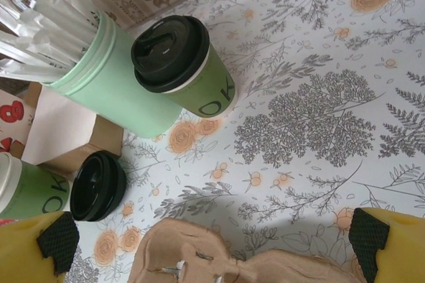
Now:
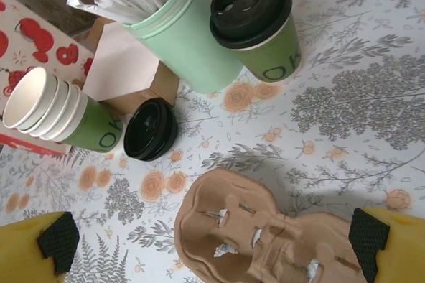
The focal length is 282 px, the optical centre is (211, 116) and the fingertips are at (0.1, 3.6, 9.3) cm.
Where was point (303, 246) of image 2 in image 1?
out of view
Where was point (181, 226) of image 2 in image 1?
out of view
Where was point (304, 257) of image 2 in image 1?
out of view
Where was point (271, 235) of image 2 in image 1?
out of view
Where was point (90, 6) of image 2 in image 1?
[1, 71]
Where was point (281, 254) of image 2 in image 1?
out of view
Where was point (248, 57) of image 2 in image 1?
[178, 98]
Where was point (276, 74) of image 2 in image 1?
[212, 109]
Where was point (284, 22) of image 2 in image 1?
[204, 59]
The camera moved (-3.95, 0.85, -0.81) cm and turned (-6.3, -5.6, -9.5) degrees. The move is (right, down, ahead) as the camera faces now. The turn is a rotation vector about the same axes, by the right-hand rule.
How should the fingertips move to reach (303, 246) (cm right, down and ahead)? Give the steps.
Same point in image 1: out of view, so can't triangulate
Depth ≈ 25.1 cm
Right of the camera ≈ 8.3 cm
Down from the camera ≈ 11.7 cm
Offset = (right, down, depth) - fingertips = (8.3, 11.7, 25.1) - (0.1, 3.6, 9.3) = (8.2, 8.1, 15.8) cm
Between the fingers? no
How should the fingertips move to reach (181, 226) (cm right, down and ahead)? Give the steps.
Same point in image 1: out of view, so can't triangulate
Depth ≈ 30.0 cm
Right of the camera = (x - centre x) * depth / focal length = (181 - 211) * 30.0 / 282 = -3.2 cm
Down from the camera = (y - centre y) * depth / focal length = (226 - 116) * 30.0 / 282 = 11.7 cm
Offset = (right, down, depth) - fingertips = (-3.2, 11.7, 30.0) - (0.1, 3.6, 9.3) = (-3.3, 8.1, 20.7) cm
Between the fingers? no
